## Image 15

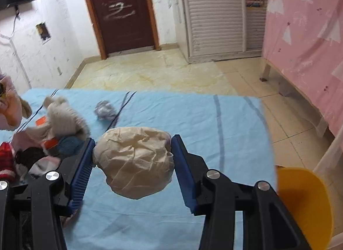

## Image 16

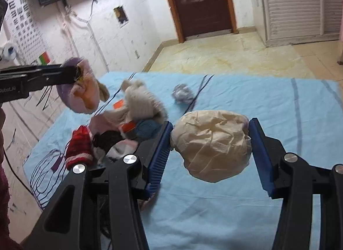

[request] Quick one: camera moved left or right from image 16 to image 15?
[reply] right
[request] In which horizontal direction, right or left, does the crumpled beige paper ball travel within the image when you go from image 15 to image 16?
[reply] right
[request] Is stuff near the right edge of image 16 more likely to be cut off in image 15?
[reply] no
